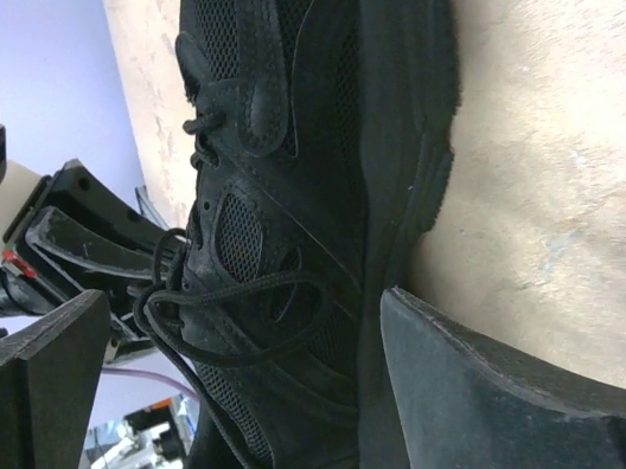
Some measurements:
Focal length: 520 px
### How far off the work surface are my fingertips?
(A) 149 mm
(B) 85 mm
B

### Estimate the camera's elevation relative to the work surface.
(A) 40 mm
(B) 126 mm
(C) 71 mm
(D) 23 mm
B

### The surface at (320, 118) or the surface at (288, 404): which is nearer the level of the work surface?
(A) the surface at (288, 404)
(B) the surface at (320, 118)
B

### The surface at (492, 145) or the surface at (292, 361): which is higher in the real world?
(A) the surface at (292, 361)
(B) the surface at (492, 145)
A

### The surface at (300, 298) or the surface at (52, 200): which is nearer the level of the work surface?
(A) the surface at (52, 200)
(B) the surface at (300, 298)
B

